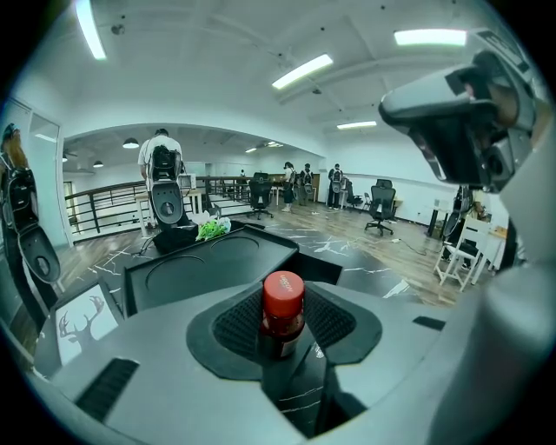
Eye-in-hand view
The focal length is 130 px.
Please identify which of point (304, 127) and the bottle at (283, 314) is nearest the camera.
the bottle at (283, 314)
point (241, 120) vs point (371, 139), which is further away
point (371, 139)
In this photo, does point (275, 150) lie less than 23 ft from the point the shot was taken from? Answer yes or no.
yes
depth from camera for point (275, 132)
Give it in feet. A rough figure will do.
11 ft
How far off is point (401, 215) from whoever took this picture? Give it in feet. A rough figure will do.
12 ft
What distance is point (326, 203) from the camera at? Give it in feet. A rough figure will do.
19 ft
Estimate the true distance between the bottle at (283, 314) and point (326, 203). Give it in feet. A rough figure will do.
20 ft
